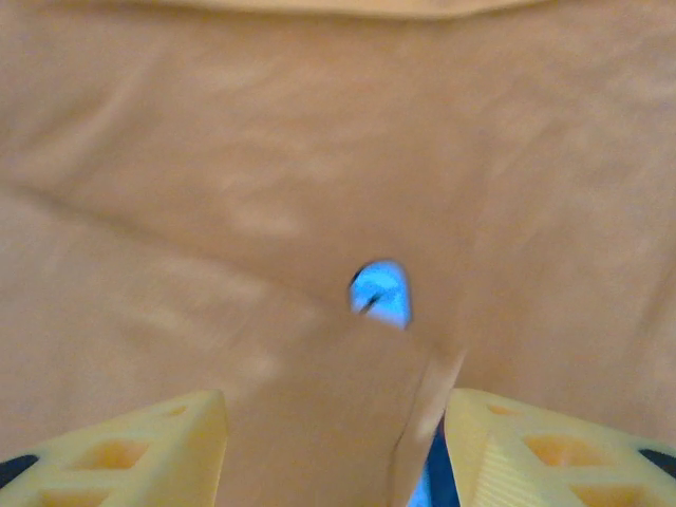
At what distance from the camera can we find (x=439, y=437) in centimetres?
13.6

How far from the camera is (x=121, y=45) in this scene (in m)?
0.15

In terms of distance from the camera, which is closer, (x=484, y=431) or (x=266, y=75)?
(x=484, y=431)

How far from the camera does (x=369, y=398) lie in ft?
0.46

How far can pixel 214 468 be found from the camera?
0.281 feet

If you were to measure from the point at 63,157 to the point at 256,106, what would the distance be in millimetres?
71

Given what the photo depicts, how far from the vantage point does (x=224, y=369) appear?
0.461 feet

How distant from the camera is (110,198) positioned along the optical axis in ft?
0.47

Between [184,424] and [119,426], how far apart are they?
0.01 m

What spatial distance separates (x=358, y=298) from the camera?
0.460 ft

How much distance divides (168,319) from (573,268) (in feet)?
0.45

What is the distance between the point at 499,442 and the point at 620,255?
106mm

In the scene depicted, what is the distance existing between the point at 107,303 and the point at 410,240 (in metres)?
0.11

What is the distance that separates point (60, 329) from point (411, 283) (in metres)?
0.12

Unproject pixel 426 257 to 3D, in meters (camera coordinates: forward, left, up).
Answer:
(0.140, -0.032, -0.001)

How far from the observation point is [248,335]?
141 mm

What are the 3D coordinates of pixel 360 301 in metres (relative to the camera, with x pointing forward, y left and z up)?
(0.140, -0.010, -0.016)

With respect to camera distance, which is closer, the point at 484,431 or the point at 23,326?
the point at 484,431

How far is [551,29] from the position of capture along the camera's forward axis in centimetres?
14.3

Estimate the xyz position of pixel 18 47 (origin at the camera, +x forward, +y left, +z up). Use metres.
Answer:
(0.148, 0.113, 0.075)
